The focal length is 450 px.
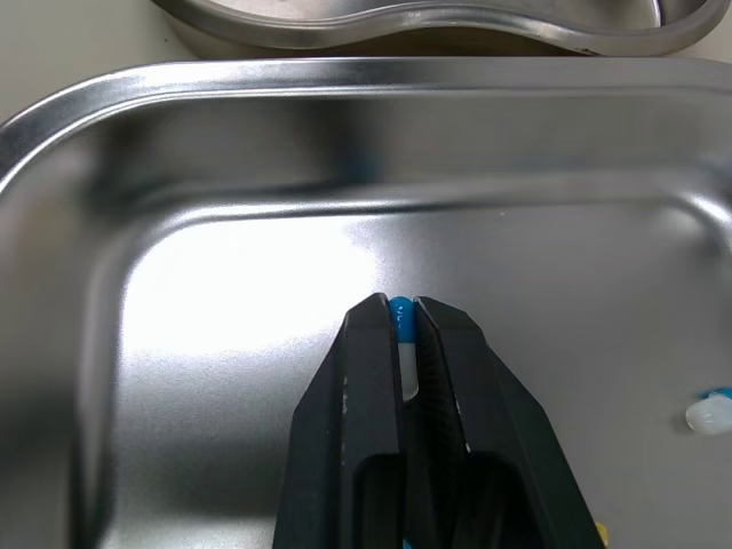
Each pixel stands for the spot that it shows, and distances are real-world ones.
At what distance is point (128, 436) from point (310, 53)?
104 mm

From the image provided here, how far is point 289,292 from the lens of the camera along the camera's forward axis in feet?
0.36

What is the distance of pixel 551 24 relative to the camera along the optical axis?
120 millimetres

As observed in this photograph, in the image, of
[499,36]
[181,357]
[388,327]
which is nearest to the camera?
[388,327]

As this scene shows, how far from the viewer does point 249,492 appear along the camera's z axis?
0.309 ft

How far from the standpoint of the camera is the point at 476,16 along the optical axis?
0.389ft

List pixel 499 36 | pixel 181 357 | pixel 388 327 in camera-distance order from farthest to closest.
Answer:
pixel 499 36
pixel 181 357
pixel 388 327

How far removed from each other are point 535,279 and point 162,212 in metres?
0.10

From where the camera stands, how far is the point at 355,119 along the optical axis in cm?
10.5

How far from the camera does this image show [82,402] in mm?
95

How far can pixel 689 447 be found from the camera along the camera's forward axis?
0.11m

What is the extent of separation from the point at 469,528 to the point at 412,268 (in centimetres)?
6.6

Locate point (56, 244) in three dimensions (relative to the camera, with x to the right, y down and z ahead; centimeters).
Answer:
(-6.6, -0.7, 9.4)

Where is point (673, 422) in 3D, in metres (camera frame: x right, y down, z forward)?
(0.077, 0.037, 0.111)

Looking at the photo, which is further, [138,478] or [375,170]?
[375,170]

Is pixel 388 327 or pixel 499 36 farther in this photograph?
pixel 499 36

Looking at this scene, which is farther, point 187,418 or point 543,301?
point 543,301

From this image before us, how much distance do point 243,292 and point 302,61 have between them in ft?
0.18

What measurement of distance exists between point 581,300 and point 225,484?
3.89 inches

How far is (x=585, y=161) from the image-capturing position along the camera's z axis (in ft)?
0.41

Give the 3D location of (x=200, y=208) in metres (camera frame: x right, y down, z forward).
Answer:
(-0.042, -0.017, 0.113)

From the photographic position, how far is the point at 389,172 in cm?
11.7

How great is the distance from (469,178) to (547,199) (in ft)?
0.08
